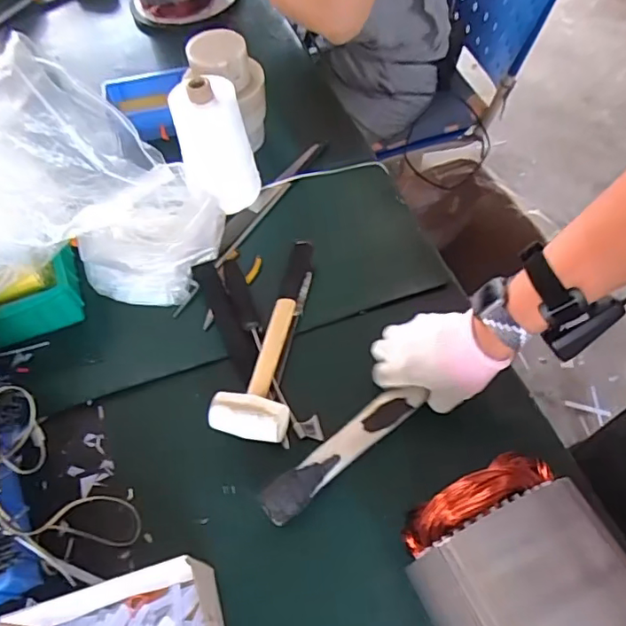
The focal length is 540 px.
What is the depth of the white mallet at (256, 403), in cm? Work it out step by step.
Endpoints: (280, 298), (271, 444)
Real size ≈ 16.6 cm
Size in pixels = sqrt((280 - 271)^2 + (444 - 298)^2) = 146 px
Distance = focal length * real size / size in pixels = 540 * 16.6 / 146 = 61.4 cm
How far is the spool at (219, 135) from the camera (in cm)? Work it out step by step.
Endpoints: (192, 73), (234, 214)
Real size ≈ 19.1 cm
Size in pixels = sqrt((234 - 192)^2 + (214 - 73)^2) = 147 px
Distance = focal length * real size / size in pixels = 540 * 19.1 / 147 = 70.2 cm
